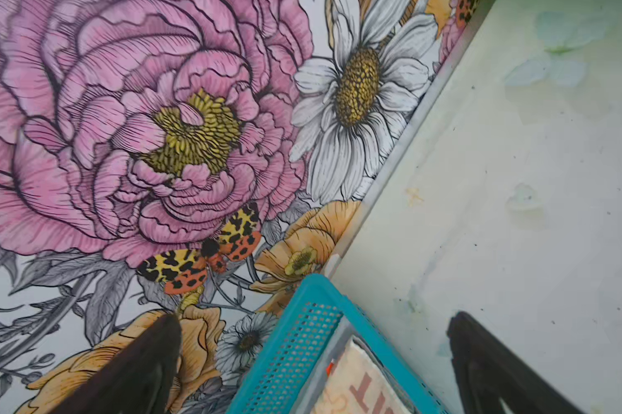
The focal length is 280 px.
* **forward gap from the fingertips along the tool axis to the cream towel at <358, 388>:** 14.9cm.
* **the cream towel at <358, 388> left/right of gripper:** Right.
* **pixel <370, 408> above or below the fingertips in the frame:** Below.
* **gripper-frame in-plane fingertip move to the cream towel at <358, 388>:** Right by 5.9cm / down by 32.0cm.
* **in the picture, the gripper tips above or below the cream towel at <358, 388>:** Above.
